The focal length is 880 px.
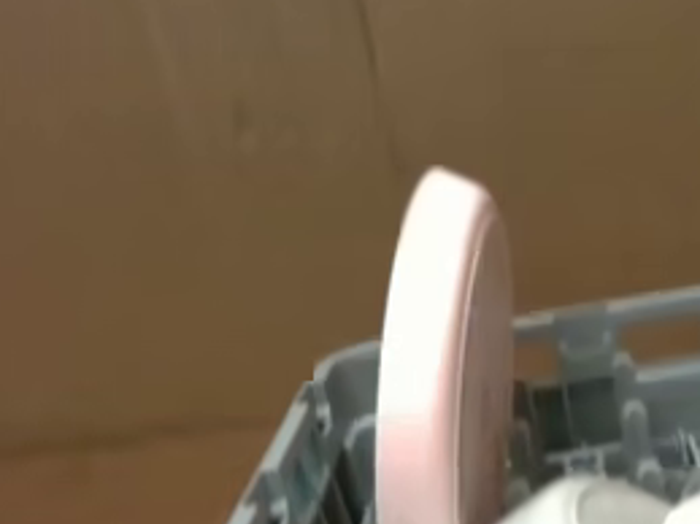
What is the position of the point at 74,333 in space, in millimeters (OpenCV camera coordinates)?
(-212, 58, 721)

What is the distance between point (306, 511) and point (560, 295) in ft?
0.871

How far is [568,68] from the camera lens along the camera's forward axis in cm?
54.9

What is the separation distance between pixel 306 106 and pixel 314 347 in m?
0.175

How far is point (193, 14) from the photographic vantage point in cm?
61.0

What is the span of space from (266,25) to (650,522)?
0.439 metres

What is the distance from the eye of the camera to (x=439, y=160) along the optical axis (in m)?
0.591

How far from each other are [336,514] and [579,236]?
0.255 metres

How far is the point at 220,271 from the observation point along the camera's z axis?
665 millimetres

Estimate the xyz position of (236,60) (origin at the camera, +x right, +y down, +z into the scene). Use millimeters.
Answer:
(-72, -132, 611)

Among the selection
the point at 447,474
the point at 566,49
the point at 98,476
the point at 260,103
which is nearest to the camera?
the point at 447,474

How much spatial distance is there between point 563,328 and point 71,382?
1.432ft

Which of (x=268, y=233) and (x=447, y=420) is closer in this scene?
(x=447, y=420)

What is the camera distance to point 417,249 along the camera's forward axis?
29.4 cm

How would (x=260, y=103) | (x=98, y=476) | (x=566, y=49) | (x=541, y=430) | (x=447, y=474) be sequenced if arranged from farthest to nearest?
(x=98, y=476) → (x=260, y=103) → (x=566, y=49) → (x=541, y=430) → (x=447, y=474)

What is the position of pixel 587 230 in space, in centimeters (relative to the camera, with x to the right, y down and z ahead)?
(15.9, -2.1, 57.5)

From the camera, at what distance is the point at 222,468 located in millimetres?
634

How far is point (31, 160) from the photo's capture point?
682mm

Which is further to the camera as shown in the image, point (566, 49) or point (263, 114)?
point (263, 114)

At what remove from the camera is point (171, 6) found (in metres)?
0.613

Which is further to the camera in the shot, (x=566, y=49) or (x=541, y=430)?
(x=566, y=49)

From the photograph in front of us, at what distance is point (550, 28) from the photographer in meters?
0.545

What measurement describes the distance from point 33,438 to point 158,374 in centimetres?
14.2
